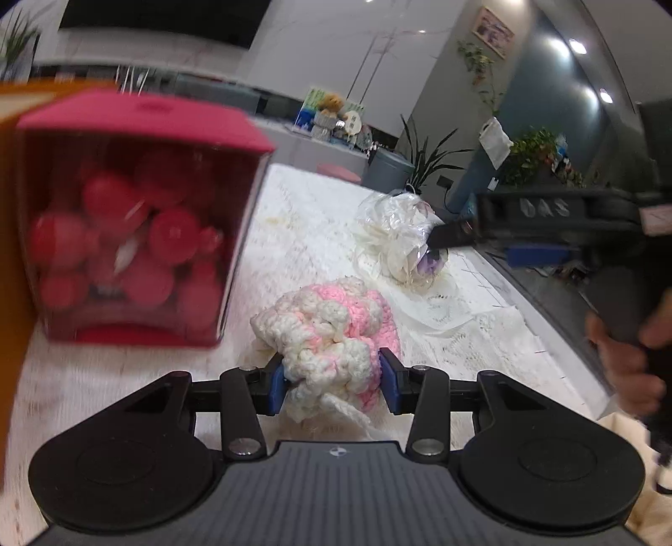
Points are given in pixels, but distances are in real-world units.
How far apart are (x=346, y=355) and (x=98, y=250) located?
0.124m

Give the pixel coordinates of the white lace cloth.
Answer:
(311, 227)

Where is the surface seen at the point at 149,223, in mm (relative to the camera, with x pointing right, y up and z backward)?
(-83, 25, -120)

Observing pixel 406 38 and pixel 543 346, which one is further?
pixel 406 38

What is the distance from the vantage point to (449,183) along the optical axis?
237.7 cm

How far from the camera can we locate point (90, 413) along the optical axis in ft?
0.335

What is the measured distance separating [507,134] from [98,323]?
2908 millimetres

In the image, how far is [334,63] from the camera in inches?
60.31

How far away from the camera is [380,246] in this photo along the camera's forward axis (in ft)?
1.198

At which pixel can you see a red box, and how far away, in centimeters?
(135, 219), 11.5 centimeters

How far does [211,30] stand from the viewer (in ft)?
3.653

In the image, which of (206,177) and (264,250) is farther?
(264,250)

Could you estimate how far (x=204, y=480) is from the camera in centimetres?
4.9

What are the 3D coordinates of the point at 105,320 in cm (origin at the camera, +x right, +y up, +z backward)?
(-12.6, -2.1, -13.7)

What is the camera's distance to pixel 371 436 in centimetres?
14.8

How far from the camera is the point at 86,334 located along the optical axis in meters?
0.132

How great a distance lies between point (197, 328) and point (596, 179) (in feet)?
15.914

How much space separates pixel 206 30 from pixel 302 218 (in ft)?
4.976

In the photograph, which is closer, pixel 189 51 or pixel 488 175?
pixel 189 51
